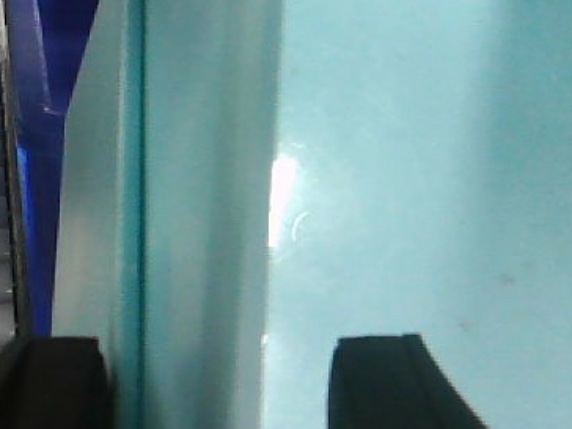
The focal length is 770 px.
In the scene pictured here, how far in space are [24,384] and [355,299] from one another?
125 mm

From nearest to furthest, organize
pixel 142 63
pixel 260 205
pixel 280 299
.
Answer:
pixel 260 205 < pixel 142 63 < pixel 280 299

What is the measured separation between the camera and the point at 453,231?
22.2 cm

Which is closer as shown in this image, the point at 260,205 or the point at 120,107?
the point at 260,205

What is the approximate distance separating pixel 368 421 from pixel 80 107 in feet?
0.585

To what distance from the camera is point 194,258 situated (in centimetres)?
10.7

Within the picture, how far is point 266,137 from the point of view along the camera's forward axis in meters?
0.084

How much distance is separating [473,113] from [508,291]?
0.051 metres

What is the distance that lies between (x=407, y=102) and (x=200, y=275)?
5.02 inches

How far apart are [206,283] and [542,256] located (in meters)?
0.156

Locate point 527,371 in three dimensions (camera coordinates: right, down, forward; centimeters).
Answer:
(6.6, 4.3, 22.6)

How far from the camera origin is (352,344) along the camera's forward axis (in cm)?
10.2

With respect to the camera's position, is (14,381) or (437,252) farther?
(437,252)

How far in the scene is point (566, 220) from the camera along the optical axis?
23.8cm

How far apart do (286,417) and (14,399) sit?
4.59 inches

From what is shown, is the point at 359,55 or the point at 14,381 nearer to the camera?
the point at 14,381

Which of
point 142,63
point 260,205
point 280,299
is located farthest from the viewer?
point 280,299

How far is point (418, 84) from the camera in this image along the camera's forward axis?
0.715 ft

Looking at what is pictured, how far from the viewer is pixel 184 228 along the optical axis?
0.370 ft

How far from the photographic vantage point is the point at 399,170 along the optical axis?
0.217 meters

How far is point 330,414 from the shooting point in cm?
10.5

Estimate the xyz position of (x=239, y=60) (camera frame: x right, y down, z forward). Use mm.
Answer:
(-6, -19, 93)

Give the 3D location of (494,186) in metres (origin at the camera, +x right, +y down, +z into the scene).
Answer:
(0.059, -0.008, 0.228)
